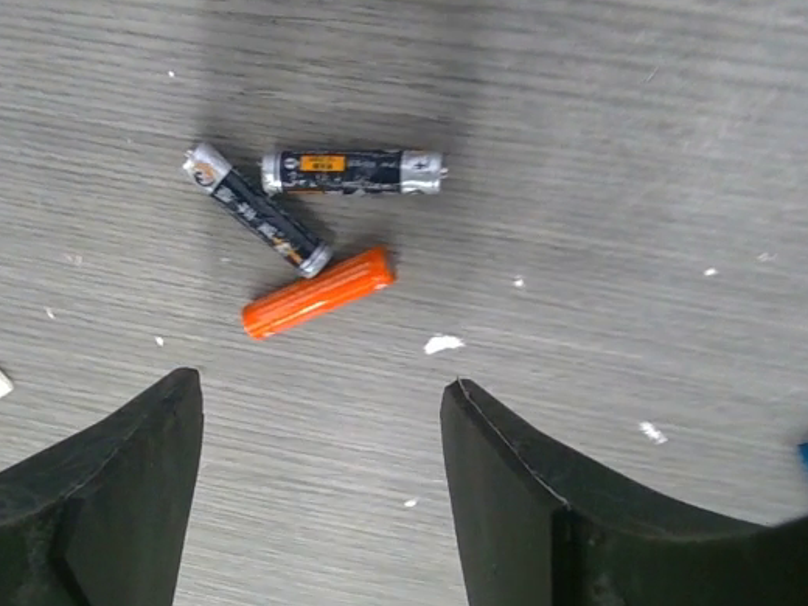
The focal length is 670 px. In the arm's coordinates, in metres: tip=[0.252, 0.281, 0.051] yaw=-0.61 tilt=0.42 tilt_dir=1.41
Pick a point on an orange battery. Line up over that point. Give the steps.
Orange battery: pixel (356, 277)
Spot straight below the gripper: (351, 307)
Gap right in the picture: about 0.003 m
Gap up in the picture: about 0.013 m
Picture right, in the arm's axes = (cos(yaw), sin(yaw)) = (cos(-0.61), sin(-0.61)) = (0.820, -0.573)
Picture up, in the arm's axes = (-sin(yaw), cos(yaw)) = (0.573, 0.820)
Move = gap right * picture right + gap up * picture up = 0.003 * (0.820, -0.573) + 0.013 * (0.573, 0.820) = (0.010, 0.009) m
Target = tip + move = (0.252, 0.281) + (0.010, 0.009) = (0.262, 0.290) m
Length of the move = sqrt(0.010^2 + 0.009^2) = 0.013 m
Lined up before moving (within 0.02 m)? 0.013 < 0.02, so yes
